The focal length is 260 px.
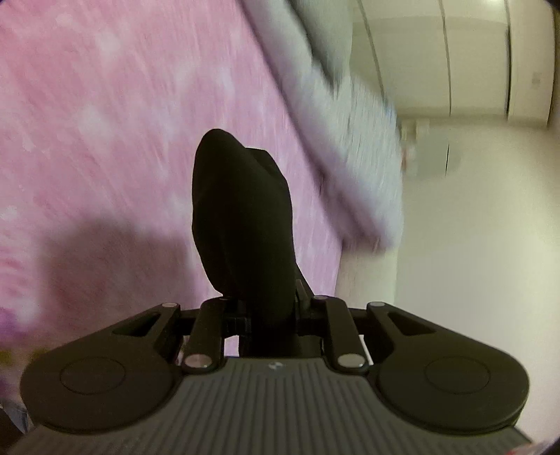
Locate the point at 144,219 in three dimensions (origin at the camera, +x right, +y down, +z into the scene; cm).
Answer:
(-17.5, -0.2, 31.2)

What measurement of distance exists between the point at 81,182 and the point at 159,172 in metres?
0.121

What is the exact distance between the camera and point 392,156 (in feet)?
3.598

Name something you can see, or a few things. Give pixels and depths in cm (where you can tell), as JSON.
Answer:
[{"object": "black garment", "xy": [242, 217]}, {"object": "pink rose-patterned blanket", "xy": [105, 122], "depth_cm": 24.4}]

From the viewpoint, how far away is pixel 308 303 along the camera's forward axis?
0.341 feet

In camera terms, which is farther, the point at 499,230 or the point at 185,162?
the point at 499,230

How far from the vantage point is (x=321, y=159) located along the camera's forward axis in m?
0.875

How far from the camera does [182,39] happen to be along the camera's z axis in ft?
1.107

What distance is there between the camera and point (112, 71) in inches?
9.33

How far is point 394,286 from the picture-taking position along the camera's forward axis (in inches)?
46.41

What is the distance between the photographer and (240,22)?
0.477 meters

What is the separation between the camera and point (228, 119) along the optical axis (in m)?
0.471

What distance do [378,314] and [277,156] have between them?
0.608 m

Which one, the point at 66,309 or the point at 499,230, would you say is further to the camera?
the point at 499,230

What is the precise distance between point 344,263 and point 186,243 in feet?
3.197

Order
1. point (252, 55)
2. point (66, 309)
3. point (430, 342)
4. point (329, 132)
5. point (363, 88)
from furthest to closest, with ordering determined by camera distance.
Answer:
point (363, 88), point (329, 132), point (252, 55), point (66, 309), point (430, 342)

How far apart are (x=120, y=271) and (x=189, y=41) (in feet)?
1.252

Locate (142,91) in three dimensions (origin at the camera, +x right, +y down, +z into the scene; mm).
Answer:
(-181, -176, 287)
